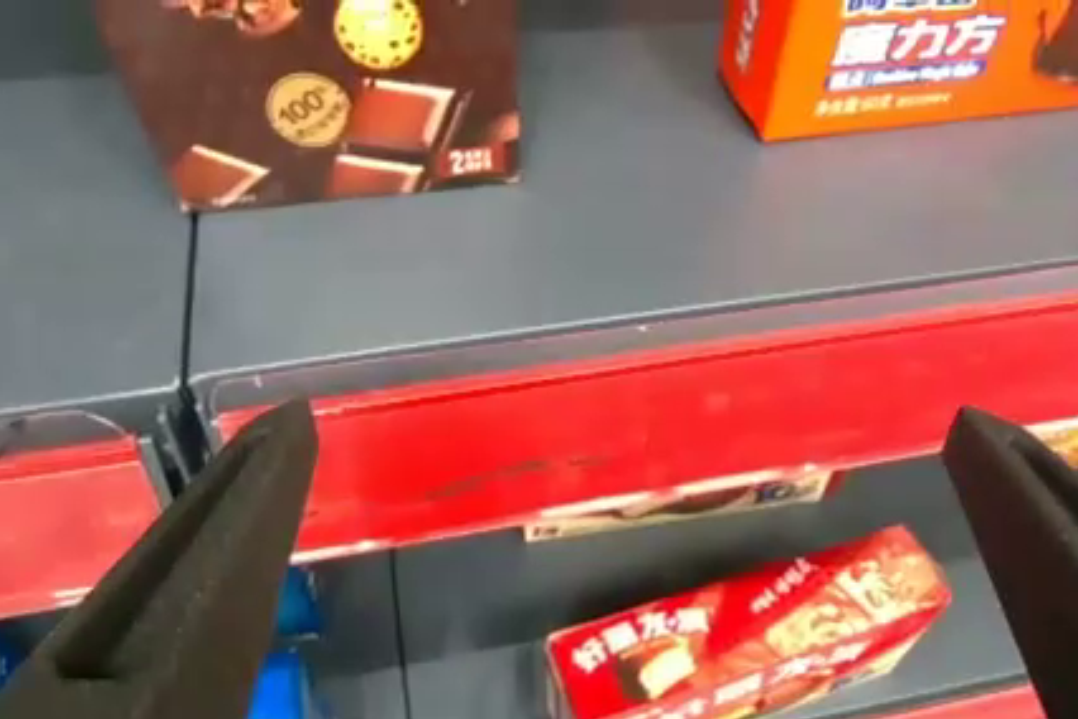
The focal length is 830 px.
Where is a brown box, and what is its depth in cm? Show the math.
Position in the image: (315, 100)
Edges: (135, 105), (514, 105)
Size in the image = 514 − 135 = 379 px
Physical size ≈ 9.0 cm
Distance from the camera = focal length × physical size / size in the image = 830 × 9.0 / 379 = 19.7 cm
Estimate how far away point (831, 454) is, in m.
0.22
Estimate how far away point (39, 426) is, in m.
0.18
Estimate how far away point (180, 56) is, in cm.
18.5
